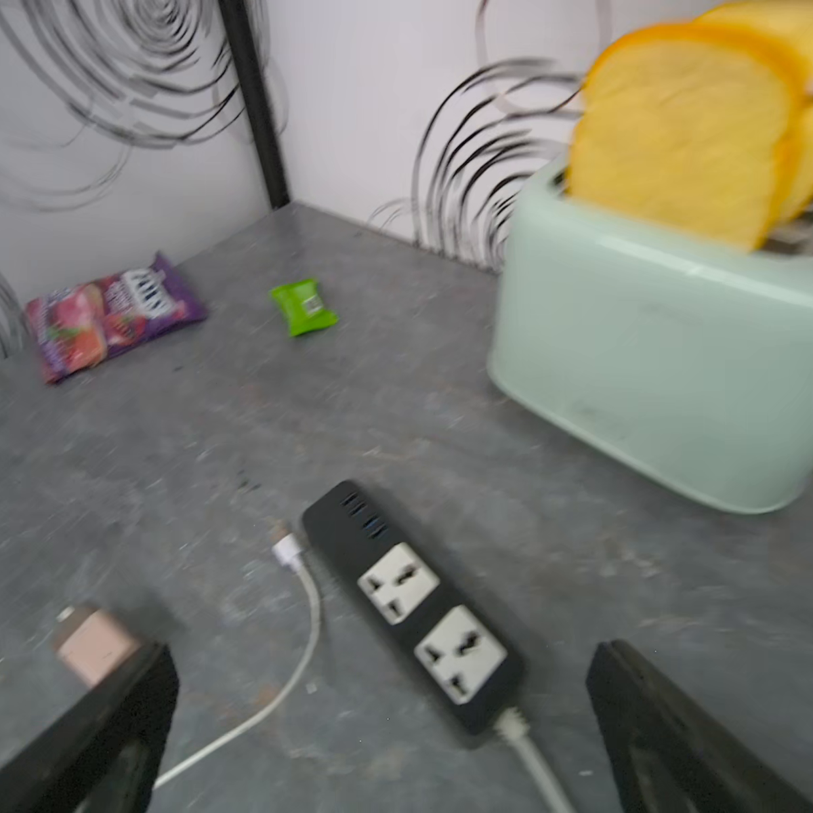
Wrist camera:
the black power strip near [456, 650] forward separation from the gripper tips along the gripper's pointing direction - 4 inches.
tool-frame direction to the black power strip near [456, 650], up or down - Down.
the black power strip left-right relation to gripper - Right.
